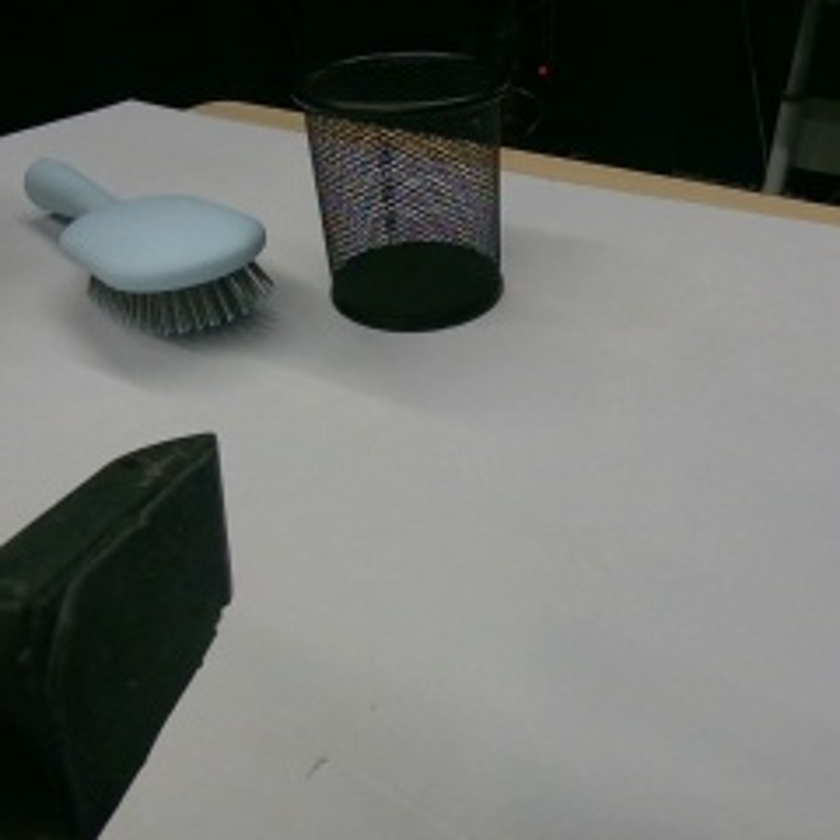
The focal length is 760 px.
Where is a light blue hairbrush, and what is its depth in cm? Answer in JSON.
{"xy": [169, 250], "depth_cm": 31.0}
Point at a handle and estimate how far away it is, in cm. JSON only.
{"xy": [61, 190], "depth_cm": 41.6}
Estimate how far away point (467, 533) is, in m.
0.243
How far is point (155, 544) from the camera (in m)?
0.071
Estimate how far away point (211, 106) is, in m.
0.701
